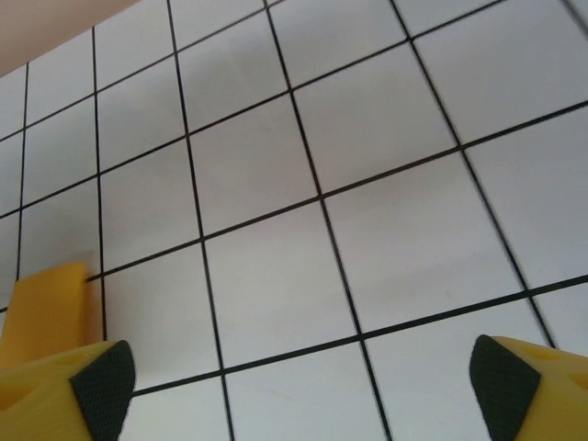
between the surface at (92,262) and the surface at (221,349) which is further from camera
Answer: The surface at (92,262)
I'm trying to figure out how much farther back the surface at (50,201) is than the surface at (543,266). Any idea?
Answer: 0.148 metres
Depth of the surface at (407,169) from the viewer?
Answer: 0.250 metres
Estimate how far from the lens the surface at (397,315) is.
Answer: 0.225 metres
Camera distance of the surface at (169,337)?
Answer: 0.271 metres
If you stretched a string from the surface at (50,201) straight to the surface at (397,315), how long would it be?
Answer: 0.340 metres
